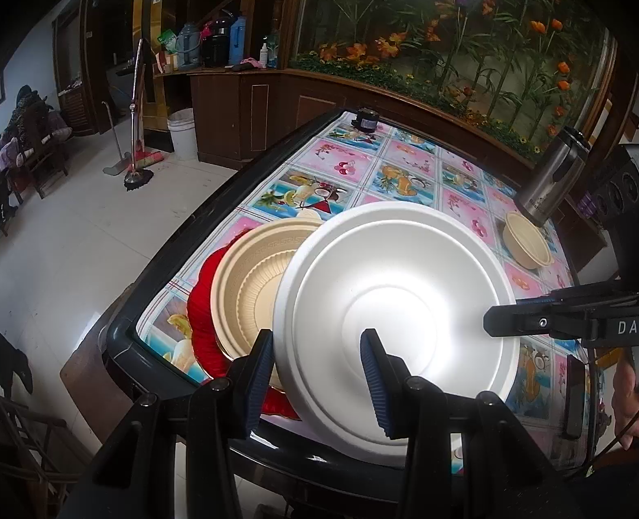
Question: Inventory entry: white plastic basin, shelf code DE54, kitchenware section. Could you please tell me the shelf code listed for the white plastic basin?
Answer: The shelf code is DE54.

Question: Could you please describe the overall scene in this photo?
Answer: A black gripper is held over a dark-edged table with a colourful patterned cover, where a large white basin, a beige basket-like bowl and a red scalloped item are gathered. Behind the table are wooden cabinetry and a panel showing orange flowers and green plants. Cleaning tools and a white bucket stand on the pale tiled floor to the left.

Question: Pick the nearer of the table at pixel (222, 224) and the point at (360, 482). Reply in plain English.
Answer: Of the table at pixel (222, 224) and the point at (360, 482), the camera is closer to the point at (360, 482).

Question: Which is more close to camera, the point at (268, 307) or the point at (466, 145)? Reply in plain English.
Answer: For the point at (268, 307) versus the point at (466, 145), closer to the camera is the point at (268, 307).

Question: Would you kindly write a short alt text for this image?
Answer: A black gripper reaches towards bowls on a table with a colourful patterned cover.

